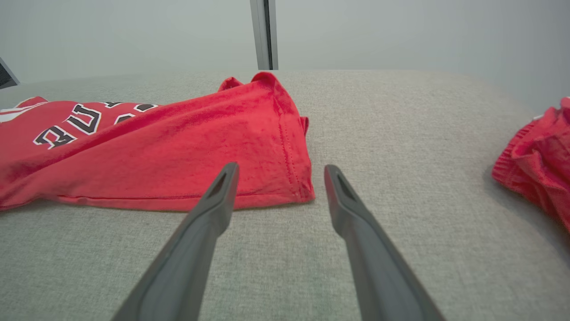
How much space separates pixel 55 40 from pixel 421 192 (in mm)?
1065

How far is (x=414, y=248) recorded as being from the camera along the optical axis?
5.63 inches

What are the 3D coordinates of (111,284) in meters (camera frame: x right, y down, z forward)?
(-0.110, 0.080, 0.134)

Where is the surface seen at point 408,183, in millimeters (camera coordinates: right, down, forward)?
(102, 21, 179)

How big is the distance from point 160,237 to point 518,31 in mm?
916

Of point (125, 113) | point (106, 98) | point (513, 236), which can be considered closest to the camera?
point (513, 236)

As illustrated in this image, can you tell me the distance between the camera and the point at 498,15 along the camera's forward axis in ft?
1.762

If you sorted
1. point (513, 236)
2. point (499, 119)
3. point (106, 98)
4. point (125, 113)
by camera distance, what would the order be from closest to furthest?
1. point (513, 236)
2. point (125, 113)
3. point (499, 119)
4. point (106, 98)

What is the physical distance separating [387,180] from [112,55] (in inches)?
34.99

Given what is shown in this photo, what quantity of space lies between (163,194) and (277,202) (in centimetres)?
8.5

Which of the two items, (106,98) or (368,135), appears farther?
(106,98)

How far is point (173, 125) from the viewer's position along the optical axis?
6.67 inches

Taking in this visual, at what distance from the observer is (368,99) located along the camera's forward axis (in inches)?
11.15

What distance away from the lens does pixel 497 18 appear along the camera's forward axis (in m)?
0.540

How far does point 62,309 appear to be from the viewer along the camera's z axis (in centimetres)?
12.3

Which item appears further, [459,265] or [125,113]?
[125,113]

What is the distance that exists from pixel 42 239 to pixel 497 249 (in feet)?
1.071

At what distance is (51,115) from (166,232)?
0.678 ft

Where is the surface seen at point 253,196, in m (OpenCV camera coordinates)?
(-0.022, 0.028, 0.158)

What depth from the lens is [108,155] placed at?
161 millimetres

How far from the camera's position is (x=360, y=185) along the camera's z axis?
0.584ft

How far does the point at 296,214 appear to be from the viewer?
0.161 meters
